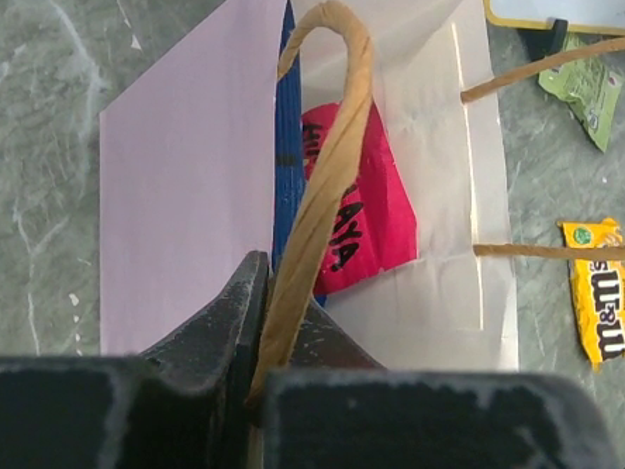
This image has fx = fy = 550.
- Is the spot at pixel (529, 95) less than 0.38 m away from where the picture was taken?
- No.
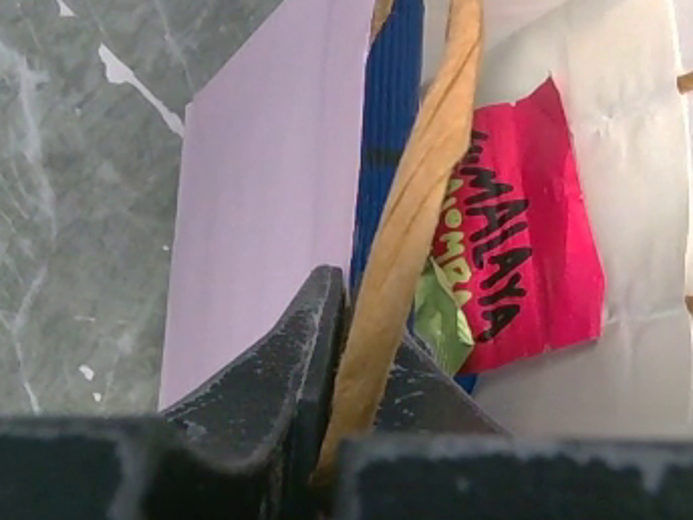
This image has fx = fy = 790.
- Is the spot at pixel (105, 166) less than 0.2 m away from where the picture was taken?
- No.
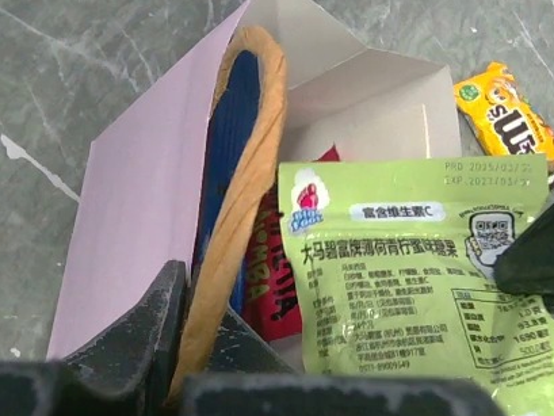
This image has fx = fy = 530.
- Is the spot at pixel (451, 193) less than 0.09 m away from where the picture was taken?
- No.
